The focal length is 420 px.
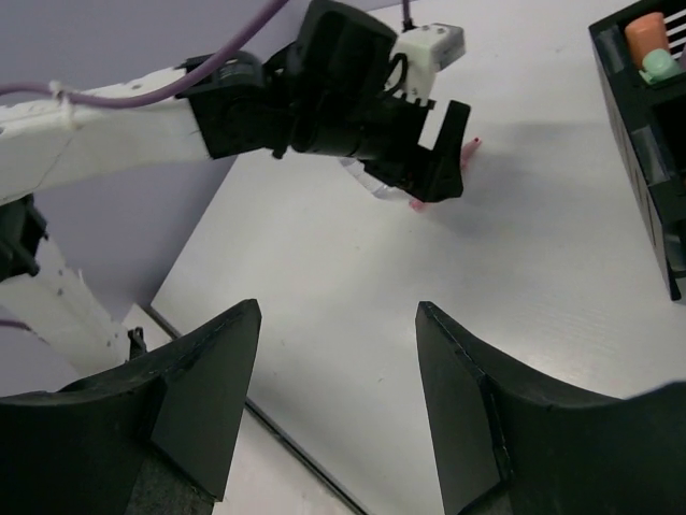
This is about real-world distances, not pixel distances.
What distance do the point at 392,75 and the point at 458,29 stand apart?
0.074m

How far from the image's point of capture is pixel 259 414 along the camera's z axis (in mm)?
534

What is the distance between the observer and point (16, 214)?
364mm

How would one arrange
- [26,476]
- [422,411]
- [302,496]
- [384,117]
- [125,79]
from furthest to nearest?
[125,79] → [302,496] → [422,411] → [384,117] → [26,476]

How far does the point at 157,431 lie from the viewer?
75 mm

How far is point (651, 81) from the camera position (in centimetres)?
27.0

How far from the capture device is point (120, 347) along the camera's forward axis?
1.707 feet

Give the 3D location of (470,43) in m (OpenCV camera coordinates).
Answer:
(0.180, -0.303, 0.586)

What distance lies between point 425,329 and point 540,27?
54.9cm

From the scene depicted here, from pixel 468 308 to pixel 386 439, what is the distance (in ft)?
0.506

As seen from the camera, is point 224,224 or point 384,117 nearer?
point 384,117

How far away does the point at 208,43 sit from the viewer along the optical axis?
0.838 m

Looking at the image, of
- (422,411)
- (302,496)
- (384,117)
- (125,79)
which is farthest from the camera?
(125,79)

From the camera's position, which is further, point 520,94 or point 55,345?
point 520,94

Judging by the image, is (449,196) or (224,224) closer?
(449,196)

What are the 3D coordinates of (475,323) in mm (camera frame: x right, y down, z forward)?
(130, 64, 412)

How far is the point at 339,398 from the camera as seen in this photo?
0.473 metres

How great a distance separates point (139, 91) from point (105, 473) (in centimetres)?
30.9

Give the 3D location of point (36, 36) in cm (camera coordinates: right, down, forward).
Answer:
(-48.1, -34.7, 66.4)

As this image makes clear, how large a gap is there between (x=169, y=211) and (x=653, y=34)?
0.810 metres

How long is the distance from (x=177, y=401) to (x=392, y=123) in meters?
0.341

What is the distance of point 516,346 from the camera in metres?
0.378

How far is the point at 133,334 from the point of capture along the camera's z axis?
57.6cm
